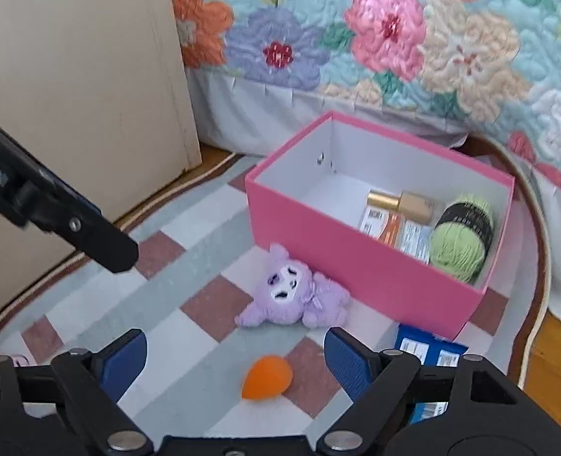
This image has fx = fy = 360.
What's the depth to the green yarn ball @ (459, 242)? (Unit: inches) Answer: 15.3 inches.
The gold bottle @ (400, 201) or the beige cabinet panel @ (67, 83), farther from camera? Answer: The gold bottle.
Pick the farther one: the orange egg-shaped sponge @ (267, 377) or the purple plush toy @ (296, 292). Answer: The purple plush toy.
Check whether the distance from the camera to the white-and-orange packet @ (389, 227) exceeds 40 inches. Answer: No.
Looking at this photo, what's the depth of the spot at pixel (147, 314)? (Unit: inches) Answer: 16.1 inches.
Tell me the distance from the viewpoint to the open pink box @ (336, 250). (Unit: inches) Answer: 15.4 inches.
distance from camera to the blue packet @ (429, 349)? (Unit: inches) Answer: 13.9 inches.
